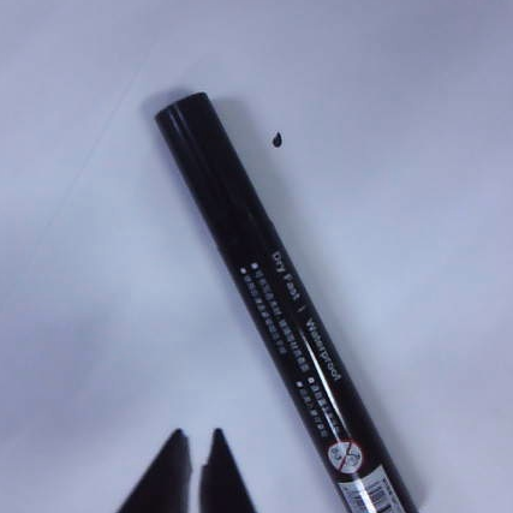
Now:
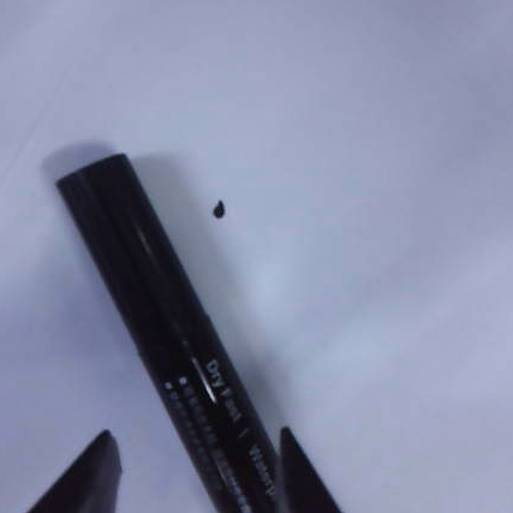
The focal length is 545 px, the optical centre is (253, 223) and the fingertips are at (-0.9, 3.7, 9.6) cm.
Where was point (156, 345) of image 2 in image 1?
[232, 240]
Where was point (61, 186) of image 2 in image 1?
[160, 116]
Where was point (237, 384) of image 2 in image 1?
[295, 274]
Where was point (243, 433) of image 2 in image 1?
[301, 309]
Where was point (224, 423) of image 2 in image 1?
[286, 300]
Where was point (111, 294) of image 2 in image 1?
[196, 200]
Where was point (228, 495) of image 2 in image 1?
[291, 357]
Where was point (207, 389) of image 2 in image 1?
[273, 273]
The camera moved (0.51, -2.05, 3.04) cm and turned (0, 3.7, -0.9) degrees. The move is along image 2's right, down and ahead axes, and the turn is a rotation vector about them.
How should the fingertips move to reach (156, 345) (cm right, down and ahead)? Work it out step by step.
In image 1: (232, 240)
Lens distortion: small
With the camera's turn undone = (232, 240) rotated by (0, -3.7, 0.9) degrees = (196, 239)
Shift in y = 239 − 345 = -106 px
Pixels from centre = 239 − 223 = 16 px
Depth = (focal length × move down − pixels from centre × move ahead) ÷ shift = (545 × (-2.05) − 16 × 3.04) ÷ (-106) = (-1117.25 − 48.64) ÷ (-106) = -1165.89 ÷ (-106) = 11.0 cm
Right of the camera = (x − centre x) × depth ÷ focal length = (156 − 253) × 11.0 ÷ 545 = -2.0 cm
Down from the camera = (y − centre y) × depth ÷ focal length = (345 − 223) × 11.0 ÷ 545 = 2.5 cm
Offset = (right, down, depth) − fingertips = (-2.0, 2.5, 11.0) − (-0.9, 3.7, 9.6) = (-1.1, -1.2, 1.4) cm
If I closed now, would that point be between the fingertips? no
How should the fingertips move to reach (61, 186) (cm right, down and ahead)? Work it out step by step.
In image 1: (160, 116)
Lens distortion: small
With the camera's turn undone = (160, 116) rotated by (0, -3.7, 0.9) degrees = (125, 113)
Shift in y = 113 − 186 = -73 px
Pixels from centre = 113 − 223 = -110 px
Depth = (focal length × move down − pixels from centre × move ahead) ÷ shift = (545 × (-2.05) − (-110) × 3.04) ÷ (-73) = (-1117.25 − (-334.4)) ÷ (-73) = -782.85 ÷ (-73) = 10.7 cm
Right of the camera = (x − centre x) × depth ÷ focal length = (61 − 253) × 10.7 ÷ 545 = -3.8 cm
Down from the camera = (y − centre y) × depth ÷ focal length = (186 − 223) × 10.7 ÷ 545 = -0.7 cm
Offset = (right, down, depth) − fingertips = (-3.8, -0.7, 10.7) − (-0.9, 3.7, 9.6) = (-2.9, -4.4, 1.1) cm
If I closed now, would that point be between the fingertips? no
